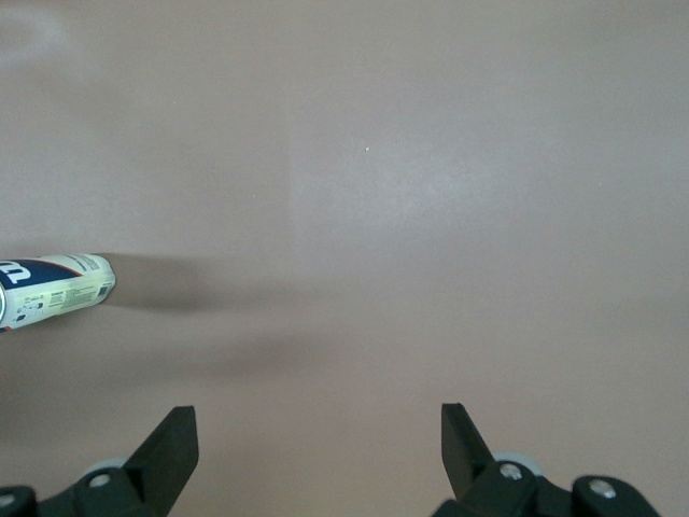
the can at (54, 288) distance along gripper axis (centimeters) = 31
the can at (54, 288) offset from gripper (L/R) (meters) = left 0.32
